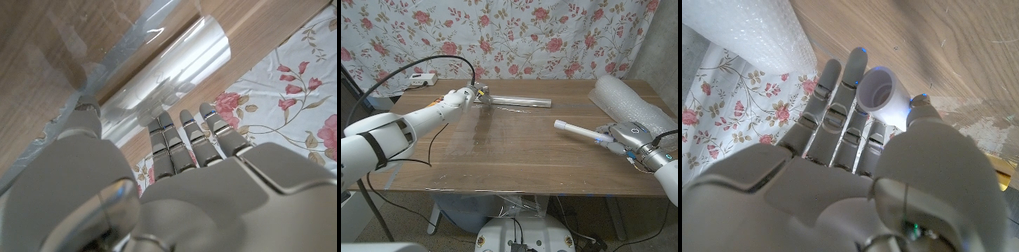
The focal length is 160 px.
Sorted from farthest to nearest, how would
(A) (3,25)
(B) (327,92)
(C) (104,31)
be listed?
(B) (327,92)
(C) (104,31)
(A) (3,25)

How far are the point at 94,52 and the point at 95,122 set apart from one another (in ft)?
0.184

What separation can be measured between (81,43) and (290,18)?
0.322 meters

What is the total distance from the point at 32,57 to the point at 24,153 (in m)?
0.107

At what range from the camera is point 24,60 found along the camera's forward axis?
0.314 feet

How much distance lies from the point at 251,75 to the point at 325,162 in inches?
7.80

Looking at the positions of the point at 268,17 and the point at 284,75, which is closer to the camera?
the point at 268,17

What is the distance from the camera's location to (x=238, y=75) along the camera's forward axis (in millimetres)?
336

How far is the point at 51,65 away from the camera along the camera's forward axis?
0.351ft

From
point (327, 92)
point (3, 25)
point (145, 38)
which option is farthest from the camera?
point (327, 92)

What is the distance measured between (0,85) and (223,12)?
0.194m

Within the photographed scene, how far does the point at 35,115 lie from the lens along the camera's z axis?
129mm

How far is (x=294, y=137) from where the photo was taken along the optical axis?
0.989 feet

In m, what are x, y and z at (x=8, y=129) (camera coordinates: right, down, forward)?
(-0.132, 0.003, 0.125)

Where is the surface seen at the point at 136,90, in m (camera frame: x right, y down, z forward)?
(-0.031, -0.030, 0.145)

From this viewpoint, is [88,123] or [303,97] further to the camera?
[303,97]

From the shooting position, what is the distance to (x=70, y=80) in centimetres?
12.3

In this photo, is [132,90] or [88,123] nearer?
[88,123]

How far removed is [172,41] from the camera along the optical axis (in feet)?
0.499

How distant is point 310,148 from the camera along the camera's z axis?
29.0 cm

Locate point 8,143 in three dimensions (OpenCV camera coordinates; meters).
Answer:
(-0.142, 0.014, 0.135)

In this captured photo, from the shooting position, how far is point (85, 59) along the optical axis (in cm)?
11.7

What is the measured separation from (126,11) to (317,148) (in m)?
0.362
